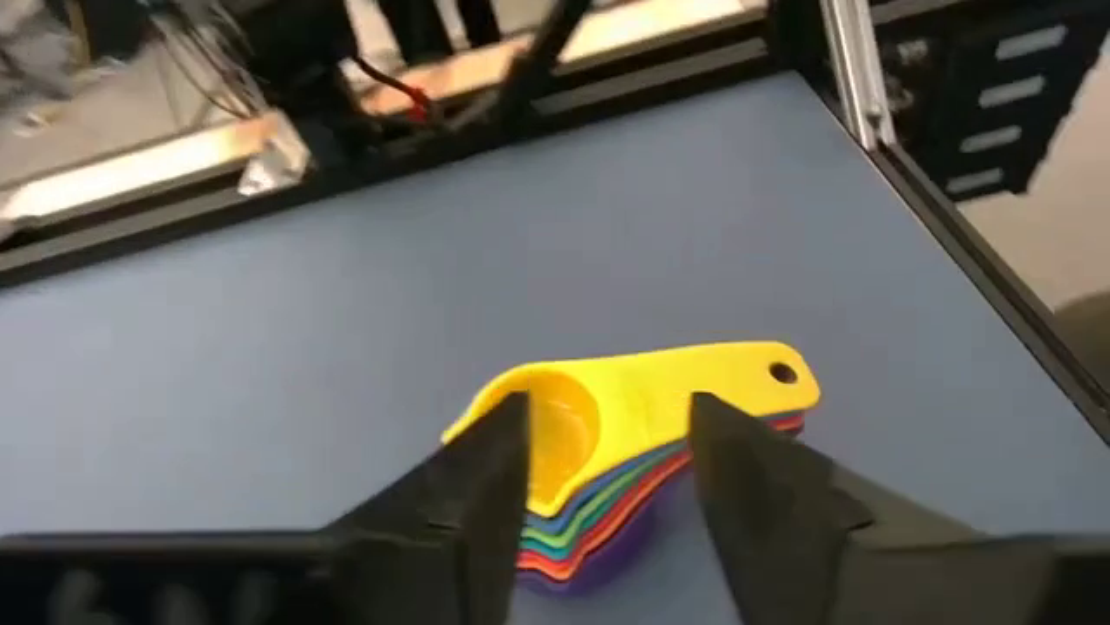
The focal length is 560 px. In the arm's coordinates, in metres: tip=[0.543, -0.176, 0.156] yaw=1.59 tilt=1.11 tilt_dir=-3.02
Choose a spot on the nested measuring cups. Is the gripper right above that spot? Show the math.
Nested measuring cups: at (606, 441)
Spot straight below the gripper: (666, 624)
Offset right in the picture: about -0.010 m
Offset up in the picture: about 0.037 m
Picture right, in the arm's axes = (cos(yaw), sin(yaw)) = (cos(1.59), sin(1.59)) = (-0.019, 1.000)
Picture up, in the arm's axes = (-sin(yaw), cos(yaw)) = (-1.000, -0.019)
Move = offset right * picture right + offset up * picture up = -0.010 * (-0.019, 1.000) + 0.037 * (-1.000, -0.019) = (-0.037, -0.011) m
New position = tip + move = (0.543, -0.176) + (-0.037, -0.011) = (0.506, -0.187) m
Length of the move = sqrt((-0.037)^2 + (-0.011)^2) = 0.039 m
Lined up (within 0.02 m)? 0.039 >= 0.02, so no
